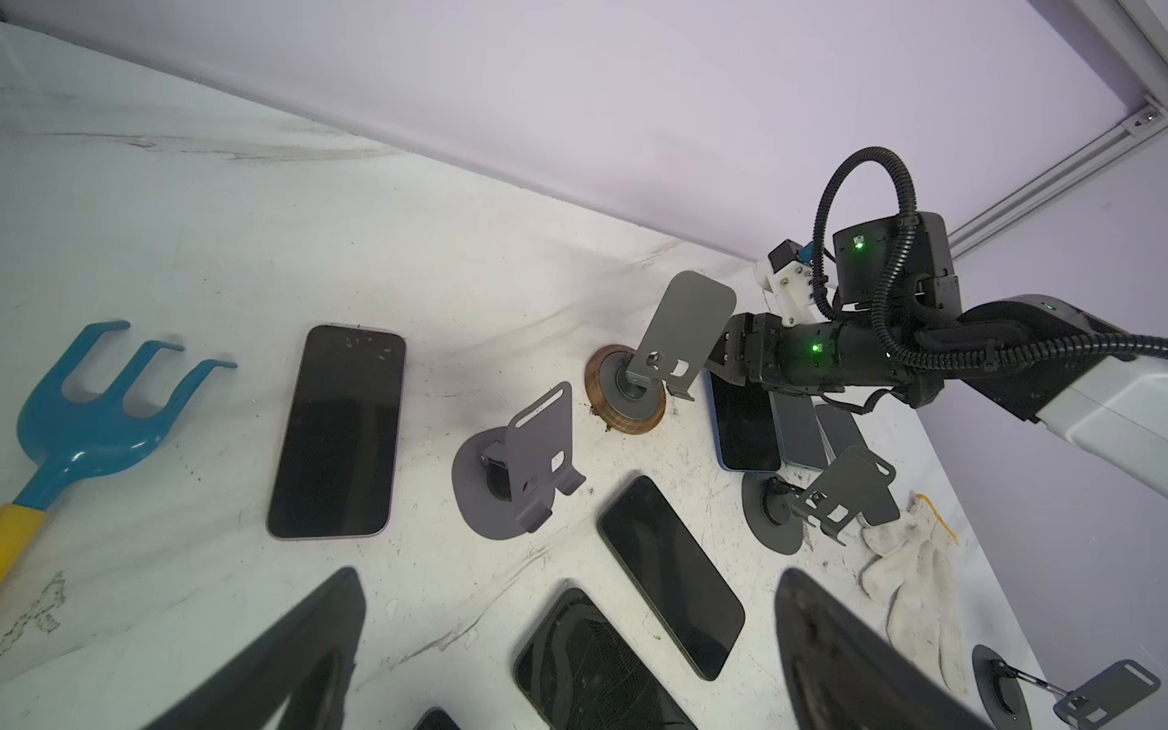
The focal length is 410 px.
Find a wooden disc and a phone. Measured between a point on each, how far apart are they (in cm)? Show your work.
Wooden disc: pixel (618, 421), depth ~ 39.9 cm
Phone: pixel (334, 475), depth ~ 28.2 cm
Difference across the image ~ 20.7 cm
Depth difference = 39.9 - 28.2 = 11.7 cm
Total distance = sqrt(difference across the image**2 + depth difference**2) = sqrt(20.7**2 + 11.7**2) = 23.8 cm
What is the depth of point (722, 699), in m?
0.329
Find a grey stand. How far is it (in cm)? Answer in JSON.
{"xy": [513, 465], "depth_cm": 25.1}
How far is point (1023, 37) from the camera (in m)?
0.442
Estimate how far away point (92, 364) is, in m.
0.258
